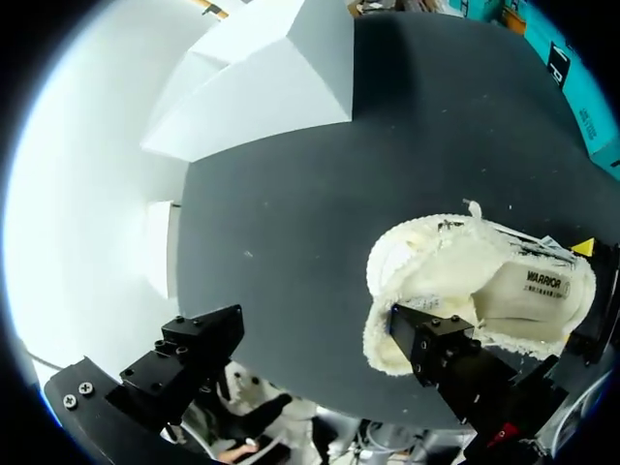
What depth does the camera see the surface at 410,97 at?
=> 7.2 inches
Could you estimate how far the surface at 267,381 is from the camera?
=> 10.5 inches
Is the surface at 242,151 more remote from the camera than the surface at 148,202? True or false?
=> False
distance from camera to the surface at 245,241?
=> 11.3 inches
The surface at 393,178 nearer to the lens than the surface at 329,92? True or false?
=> False
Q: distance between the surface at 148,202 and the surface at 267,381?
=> 46.6 inches
